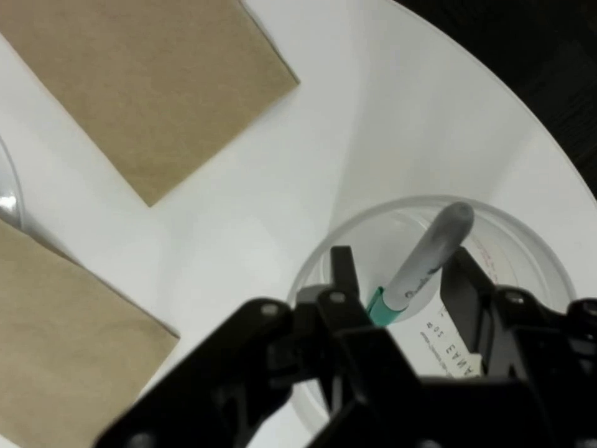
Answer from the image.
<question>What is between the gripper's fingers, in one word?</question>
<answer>Marker</answer>
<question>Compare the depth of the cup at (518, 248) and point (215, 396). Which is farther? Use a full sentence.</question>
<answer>Of the cup at (518, 248) and point (215, 396), the one sitting further away is the cup at (518, 248).</answer>
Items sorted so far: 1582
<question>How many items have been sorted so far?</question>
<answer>So far, 1582 items have been sorted.</answer>
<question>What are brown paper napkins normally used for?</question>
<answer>Wiping hands and mouths</answer>
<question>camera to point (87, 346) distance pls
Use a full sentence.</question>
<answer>Relative to the camera, point (87, 346) sits at a depth of 10.0 inches.</answer>
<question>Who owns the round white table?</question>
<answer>Can't tell from the photo</answer>
